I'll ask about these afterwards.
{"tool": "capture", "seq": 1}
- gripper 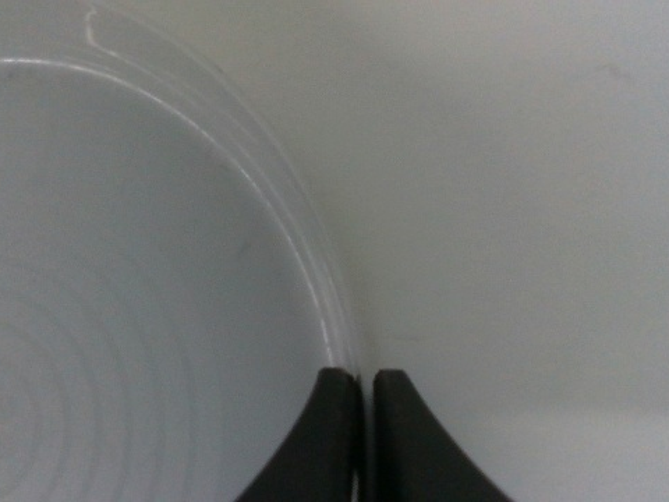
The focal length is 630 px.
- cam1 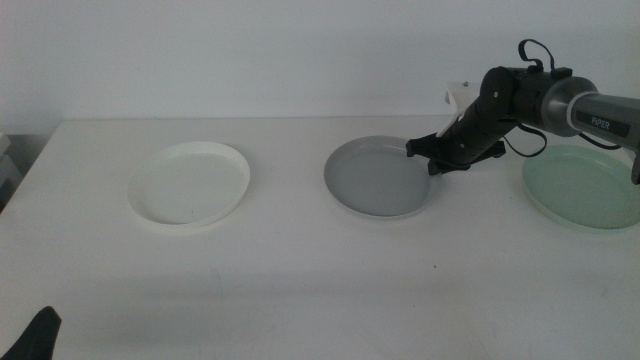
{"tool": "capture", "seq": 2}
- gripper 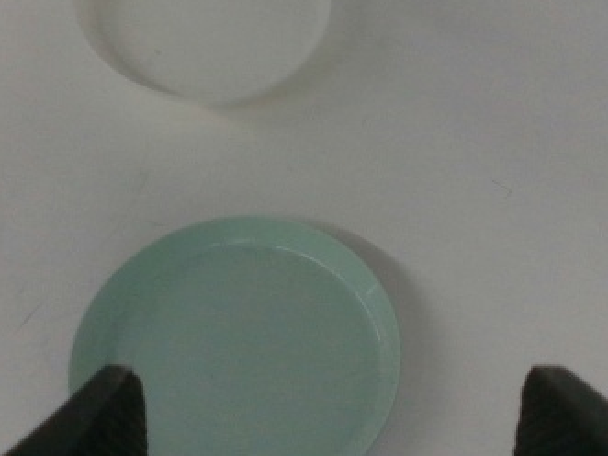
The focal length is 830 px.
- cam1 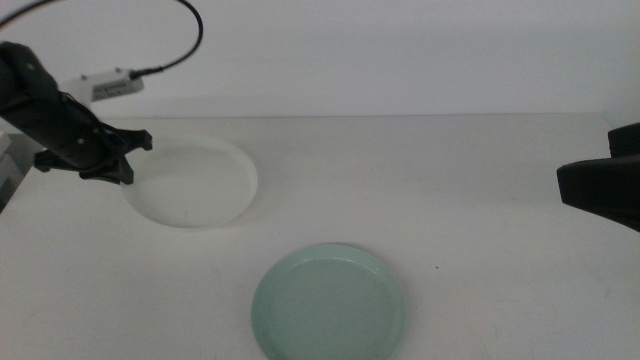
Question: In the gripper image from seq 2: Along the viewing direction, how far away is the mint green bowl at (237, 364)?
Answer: I'd estimate 47.6 cm.

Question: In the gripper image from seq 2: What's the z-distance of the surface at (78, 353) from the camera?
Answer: I'd estimate 47.4 cm.

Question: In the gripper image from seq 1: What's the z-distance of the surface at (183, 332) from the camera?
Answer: About 14.1 cm from the camera.

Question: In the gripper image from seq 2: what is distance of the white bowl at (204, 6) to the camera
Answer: 65.4 cm, roughly.

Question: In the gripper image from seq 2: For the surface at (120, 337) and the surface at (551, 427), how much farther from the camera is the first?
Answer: Approximately 38.6 cm.

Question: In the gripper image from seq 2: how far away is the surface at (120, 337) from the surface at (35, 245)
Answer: I get 9.9 cm.

